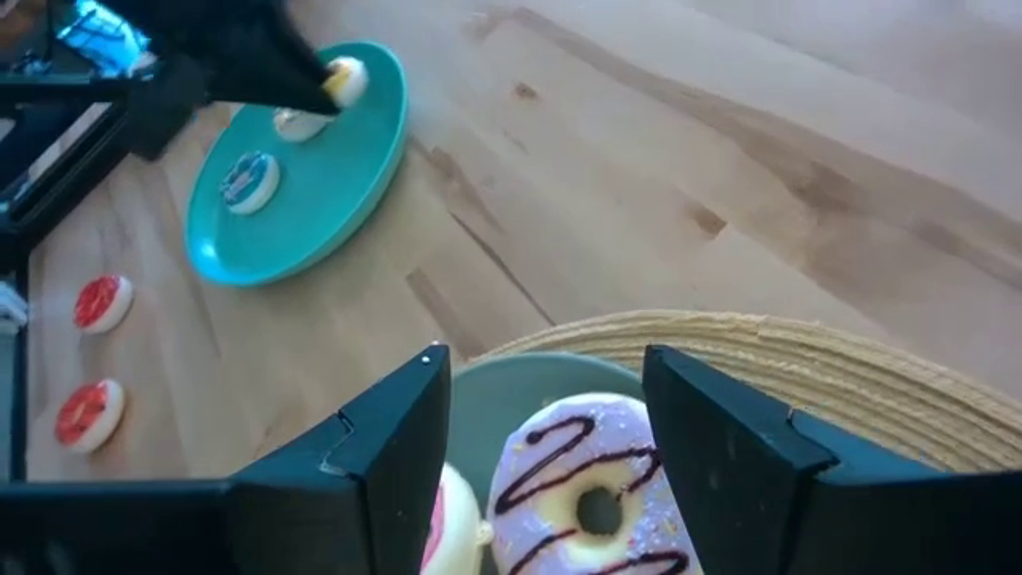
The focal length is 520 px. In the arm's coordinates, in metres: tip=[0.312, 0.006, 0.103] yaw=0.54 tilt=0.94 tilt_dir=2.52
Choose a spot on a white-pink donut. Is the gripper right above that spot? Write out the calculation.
White-pink donut: at (580, 449)
Going straight down, the gripper lands at: (679, 455)
Error right in the image ~ -0.027 m
Error up in the image ~ -0.002 m
Image right, in the arm's axes = (cos(yaw), sin(yaw)) = (cos(0.54), sin(0.54)) = (0.858, 0.514)
Image up, in the arm's axes = (-sin(yaw), cos(yaw)) = (-0.514, 0.858)
Move = error right * image right + error up * image up = -0.027 * (0.858, 0.514) + (-0.002) * (-0.514, 0.858) = (-0.022, -0.016) m
Goal = tip + move = (0.312, 0.006) + (-0.022, -0.016) = (0.290, -0.010) m
Distance to move = sqrt((-0.022)**2 + (-0.016)**2) = 0.027 m
Lined up (within 0.02 m)? 0.027 >= 0.02, so no
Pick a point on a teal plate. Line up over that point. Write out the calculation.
Teal plate: at (253, 248)
Going straight down, the gripper lands at: (679, 455)
Error right in the image ~ -0.265 m
Error up in the image ~ 0.157 m
Image right, in the arm's axes = (cos(yaw), sin(yaw)) = (cos(0.54), sin(0.54)) = (0.858, 0.514)
Image up, in the arm's axes = (-sin(yaw), cos(yaw)) = (-0.514, 0.858)
Move = error right * image right + error up * image up = -0.265 * (0.858, 0.514) + 0.157 * (-0.514, 0.858) = (-0.308, -0.002) m
Goal = tip + move = (0.312, 0.006) + (-0.308, -0.002) = (0.004, 0.004) m
Distance to move = sqrt((-0.308)**2 + (-0.002)**2) = 0.308 m
Lined up before moving (within 0.02 m)? 0.308 >= 0.02, so no
